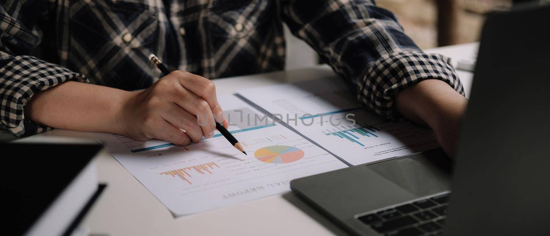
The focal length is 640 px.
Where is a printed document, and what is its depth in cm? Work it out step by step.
Location: (222, 161)
Endpoints: (119, 161), (341, 161)
Span in the image = 341 - 119 = 222 px
Real span ≈ 27.7 cm
Depth = focal length * real span / span in the image = 640 * 27.7 / 222 = 79.9 cm
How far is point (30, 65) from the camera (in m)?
0.921
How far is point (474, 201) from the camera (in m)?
0.576
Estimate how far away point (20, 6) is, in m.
0.974
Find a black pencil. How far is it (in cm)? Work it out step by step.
Location: (217, 124)
Endpoints: (149, 55), (247, 154)
Span in the image = sqrt((247 - 149)^2 + (154 - 55)^2) = 139 px
Real span ≈ 18.6 cm
Depth = focal length * real span / span in the image = 640 * 18.6 / 139 = 85.6 cm
